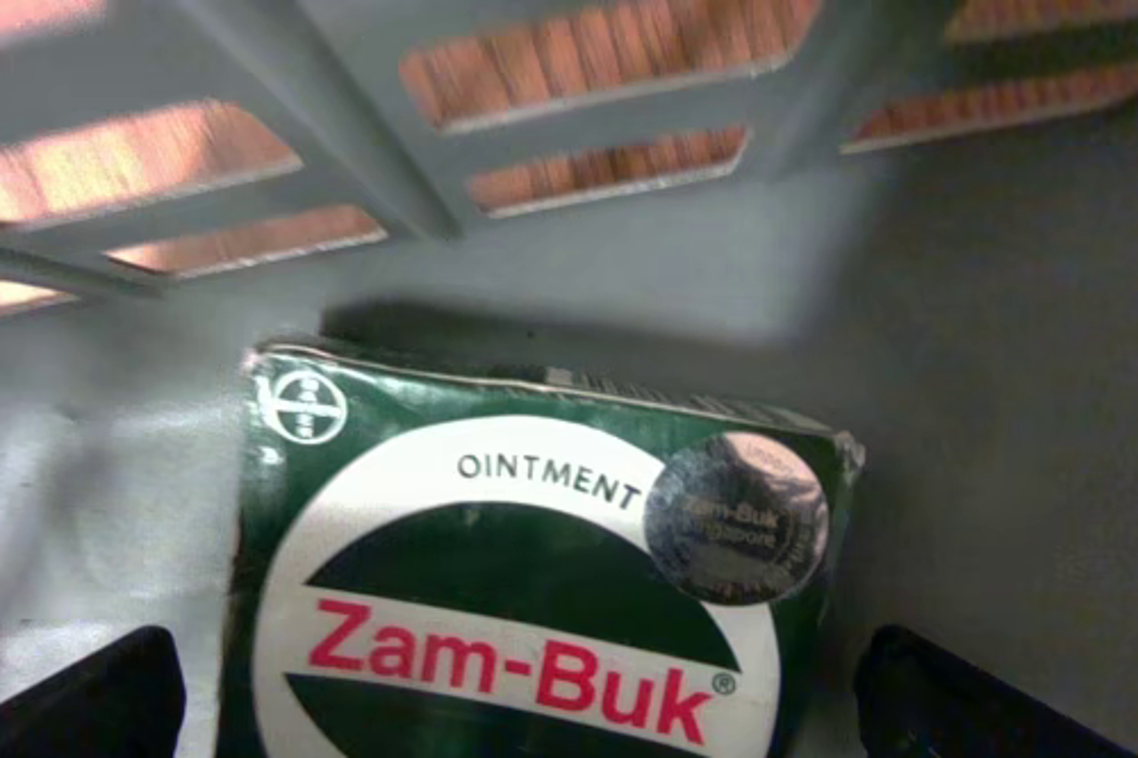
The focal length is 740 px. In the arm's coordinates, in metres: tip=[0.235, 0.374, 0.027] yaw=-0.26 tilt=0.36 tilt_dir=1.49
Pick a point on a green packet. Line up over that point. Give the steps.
Green packet: at (540, 536)
Spot straight below the gripper: (504, 672)
Gap right in the image ≈ 0.004 m
Gap up in the image ≈ 0.020 m
Image right, in the arm's axes = (cos(yaw), sin(yaw)) = (cos(-0.26), sin(-0.26)) = (0.966, -0.257)
Image up, in the arm's axes = (-sin(yaw), cos(yaw)) = (0.257, 0.966)
Move = gap right × image right + gap up × image up = 0.004 × (0.966, -0.257) + 0.020 × (0.257, 0.966) = (0.009, 0.018) m
Target = tip + move = (0.235, 0.374) + (0.009, 0.018) = (0.244, 0.392) m
Distance to move = √(0.009² + 0.018²) = 0.02012 m
Lined up before moving (within 0.02 m)? 0.02012 ≥ 0.02, so no
